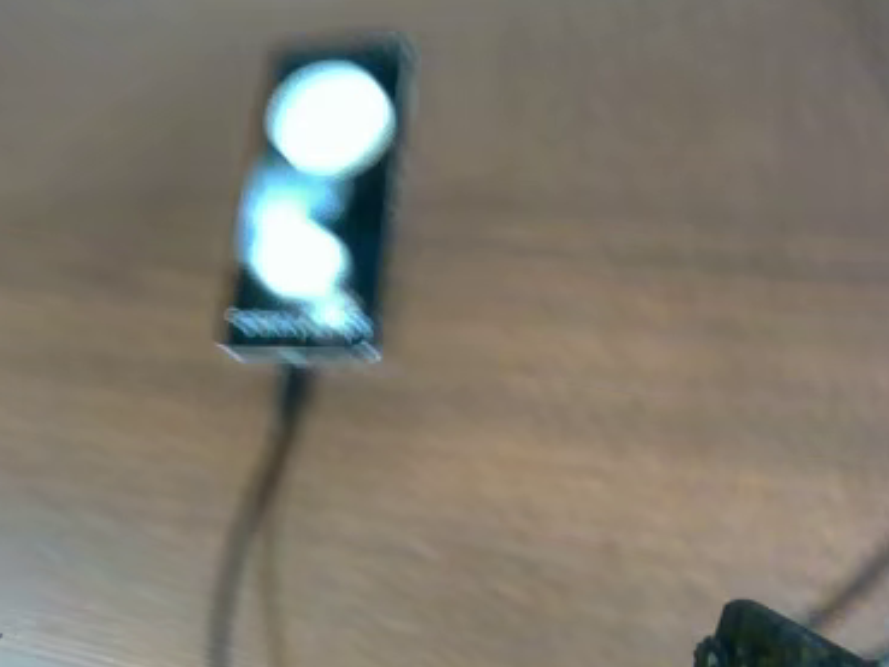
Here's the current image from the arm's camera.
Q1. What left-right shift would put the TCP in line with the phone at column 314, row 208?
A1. 13mm to the left.

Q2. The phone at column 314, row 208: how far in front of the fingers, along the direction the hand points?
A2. 279mm.

